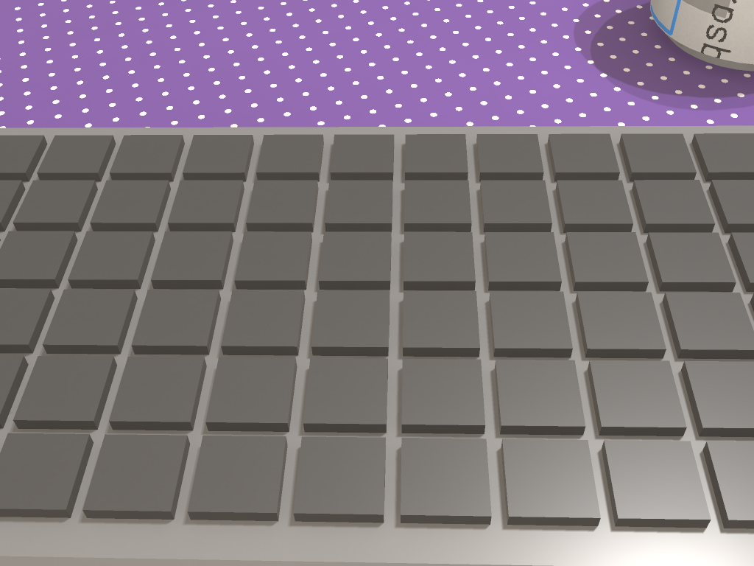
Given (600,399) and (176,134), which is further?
(176,134)

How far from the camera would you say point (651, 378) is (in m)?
0.168

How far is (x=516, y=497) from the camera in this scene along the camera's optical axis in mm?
151

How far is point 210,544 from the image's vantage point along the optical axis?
0.150 meters

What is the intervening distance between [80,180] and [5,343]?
0.186 ft

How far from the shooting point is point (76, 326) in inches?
7.16

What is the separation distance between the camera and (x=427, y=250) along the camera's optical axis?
195mm

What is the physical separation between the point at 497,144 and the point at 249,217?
68 millimetres

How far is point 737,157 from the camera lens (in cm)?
21.5

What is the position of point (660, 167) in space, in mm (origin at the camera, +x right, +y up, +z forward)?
(71, 29, 213)

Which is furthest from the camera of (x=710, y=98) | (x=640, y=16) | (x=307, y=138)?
(x=640, y=16)

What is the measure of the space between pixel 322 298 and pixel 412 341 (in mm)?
23

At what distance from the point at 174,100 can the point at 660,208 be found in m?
0.153

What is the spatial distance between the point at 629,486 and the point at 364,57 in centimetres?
18.0

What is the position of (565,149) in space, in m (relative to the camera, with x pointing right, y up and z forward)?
(0.049, 0.035, 0.219)

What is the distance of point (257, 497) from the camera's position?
15.2 cm

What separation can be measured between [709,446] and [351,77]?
0.168m

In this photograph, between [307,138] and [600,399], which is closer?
[600,399]

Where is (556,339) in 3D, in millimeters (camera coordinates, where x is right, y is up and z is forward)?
(37, -12, 176)

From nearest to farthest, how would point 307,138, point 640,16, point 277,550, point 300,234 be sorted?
1. point 277,550
2. point 300,234
3. point 307,138
4. point 640,16

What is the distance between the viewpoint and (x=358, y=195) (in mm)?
209

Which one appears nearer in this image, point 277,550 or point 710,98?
point 277,550

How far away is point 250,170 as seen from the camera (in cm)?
22.2
